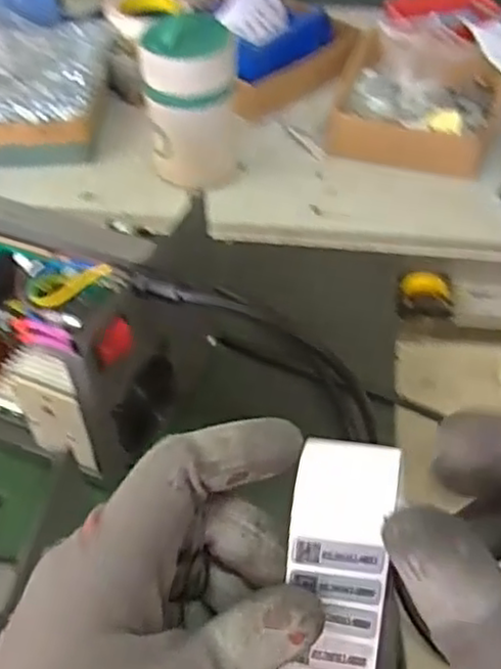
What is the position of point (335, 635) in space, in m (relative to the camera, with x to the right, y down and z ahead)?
(0.027, 0.093, 0.221)

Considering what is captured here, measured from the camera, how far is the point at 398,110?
82.0cm

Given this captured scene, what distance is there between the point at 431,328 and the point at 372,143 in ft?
0.770

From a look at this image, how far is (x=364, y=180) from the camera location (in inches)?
30.96

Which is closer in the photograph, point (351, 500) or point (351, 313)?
point (351, 500)

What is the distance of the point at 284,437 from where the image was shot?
21.8 centimetres

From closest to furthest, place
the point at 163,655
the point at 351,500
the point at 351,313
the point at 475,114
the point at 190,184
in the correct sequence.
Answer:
the point at 163,655
the point at 351,500
the point at 351,313
the point at 190,184
the point at 475,114

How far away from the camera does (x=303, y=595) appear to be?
213 millimetres

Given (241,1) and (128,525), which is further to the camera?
(241,1)

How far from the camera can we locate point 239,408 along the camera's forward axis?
1.905 feet

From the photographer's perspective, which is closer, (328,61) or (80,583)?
(80,583)

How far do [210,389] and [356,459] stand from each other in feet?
1.191

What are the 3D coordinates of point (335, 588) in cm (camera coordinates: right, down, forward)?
(2.6, 7.7, 21.7)

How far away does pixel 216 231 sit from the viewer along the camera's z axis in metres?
0.729

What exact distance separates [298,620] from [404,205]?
2.011ft

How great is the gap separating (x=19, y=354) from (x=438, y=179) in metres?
0.509

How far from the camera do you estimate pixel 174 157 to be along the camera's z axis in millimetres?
755

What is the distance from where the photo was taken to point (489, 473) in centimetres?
21.1

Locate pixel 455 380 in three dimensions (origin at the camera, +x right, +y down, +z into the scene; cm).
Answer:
(20.5, 4.5, 70.1)

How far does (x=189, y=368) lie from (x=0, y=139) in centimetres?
38.4

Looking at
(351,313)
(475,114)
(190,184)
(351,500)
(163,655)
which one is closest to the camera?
(163,655)

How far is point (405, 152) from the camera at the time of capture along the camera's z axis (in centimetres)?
79.0

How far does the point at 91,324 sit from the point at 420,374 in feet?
1.336
